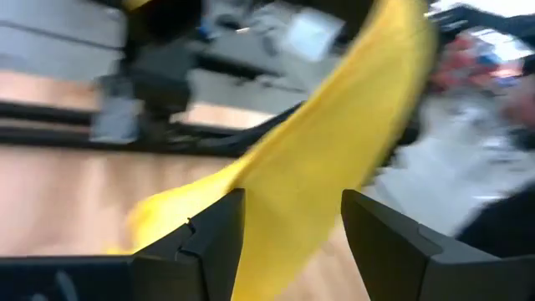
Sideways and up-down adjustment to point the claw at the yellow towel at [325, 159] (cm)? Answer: 1.4 centimetres to the right, 1.3 centimetres up
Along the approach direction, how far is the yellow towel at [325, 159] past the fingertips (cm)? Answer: 1.3 centimetres
